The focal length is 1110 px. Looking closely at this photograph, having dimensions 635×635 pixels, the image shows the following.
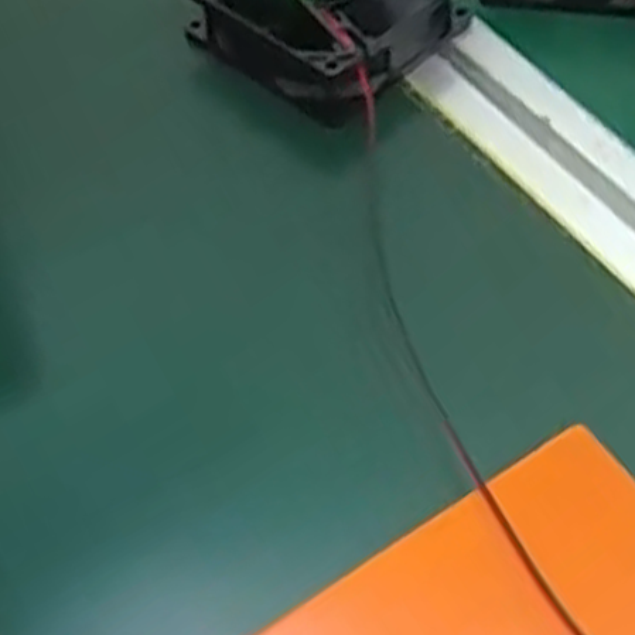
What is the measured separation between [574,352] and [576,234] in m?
0.101

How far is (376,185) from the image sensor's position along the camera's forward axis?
444mm

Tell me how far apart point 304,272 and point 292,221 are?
0.029 metres

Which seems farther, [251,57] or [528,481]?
[251,57]

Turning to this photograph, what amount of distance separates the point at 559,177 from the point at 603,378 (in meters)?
0.107

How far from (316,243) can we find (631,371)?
14.6 cm

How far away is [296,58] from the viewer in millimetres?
385

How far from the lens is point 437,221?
443 millimetres

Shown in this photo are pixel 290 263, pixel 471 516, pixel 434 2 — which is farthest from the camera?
pixel 290 263

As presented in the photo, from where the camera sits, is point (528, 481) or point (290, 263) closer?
point (528, 481)

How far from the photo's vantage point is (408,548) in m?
0.274

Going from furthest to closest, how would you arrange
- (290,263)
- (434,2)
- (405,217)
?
(290,263)
(405,217)
(434,2)

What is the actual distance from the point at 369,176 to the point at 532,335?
3.69 inches

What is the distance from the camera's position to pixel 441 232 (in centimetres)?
44.5

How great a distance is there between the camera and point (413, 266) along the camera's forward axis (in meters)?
0.455

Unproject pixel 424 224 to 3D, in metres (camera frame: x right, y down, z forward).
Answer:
(0.043, -0.038, 0.444)

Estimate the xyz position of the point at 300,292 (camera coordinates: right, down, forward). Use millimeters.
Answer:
(-8, -12, 518)

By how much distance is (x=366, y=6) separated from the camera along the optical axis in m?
0.405

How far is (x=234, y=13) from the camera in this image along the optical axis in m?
0.404

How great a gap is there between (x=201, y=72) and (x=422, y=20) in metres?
0.104

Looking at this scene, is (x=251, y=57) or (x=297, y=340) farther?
(x=297, y=340)

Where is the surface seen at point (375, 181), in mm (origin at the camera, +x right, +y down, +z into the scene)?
(23, -54, 442)

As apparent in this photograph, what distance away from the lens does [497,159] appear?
381 millimetres
